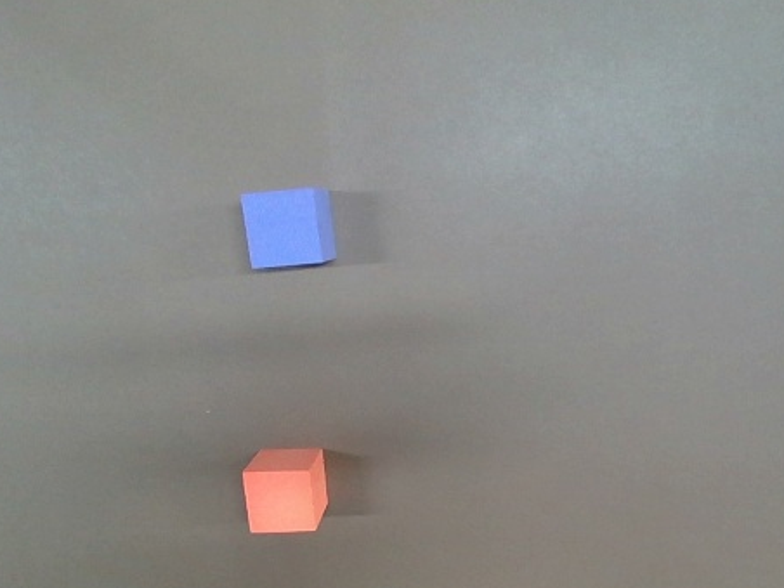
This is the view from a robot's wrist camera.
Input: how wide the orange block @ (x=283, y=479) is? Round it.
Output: 7 cm
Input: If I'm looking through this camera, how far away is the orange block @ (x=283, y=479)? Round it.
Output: 61 cm
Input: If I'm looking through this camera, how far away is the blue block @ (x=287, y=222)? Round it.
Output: 54 cm
